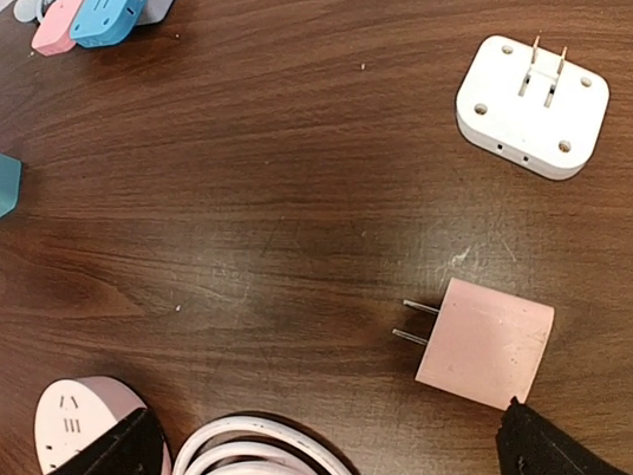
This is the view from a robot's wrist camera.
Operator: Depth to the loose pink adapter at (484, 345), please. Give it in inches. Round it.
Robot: Approximately 5 in.
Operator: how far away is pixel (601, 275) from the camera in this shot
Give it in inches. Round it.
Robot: Around 6 in.
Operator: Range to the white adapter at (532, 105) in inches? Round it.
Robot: About 6 in from the camera.
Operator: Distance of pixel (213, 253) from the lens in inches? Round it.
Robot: About 8 in from the camera.
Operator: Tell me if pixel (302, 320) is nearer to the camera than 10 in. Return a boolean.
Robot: true
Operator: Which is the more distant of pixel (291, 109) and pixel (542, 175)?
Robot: Pixel (291, 109) is further away.
